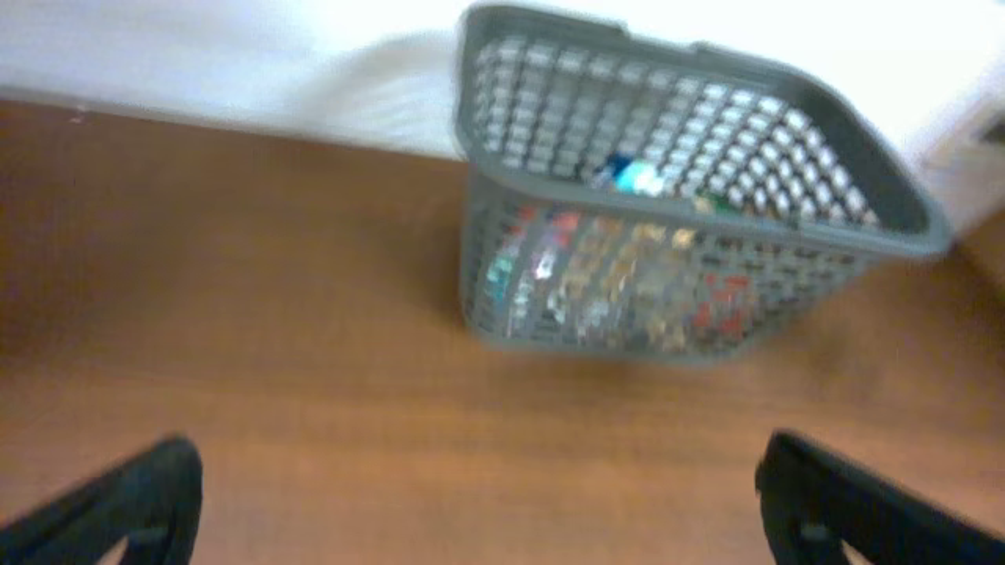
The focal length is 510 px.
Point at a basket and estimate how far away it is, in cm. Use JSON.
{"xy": [633, 273], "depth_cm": 45.1}
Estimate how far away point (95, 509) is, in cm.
6.8
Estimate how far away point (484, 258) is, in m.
0.452
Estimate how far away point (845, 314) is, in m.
0.768
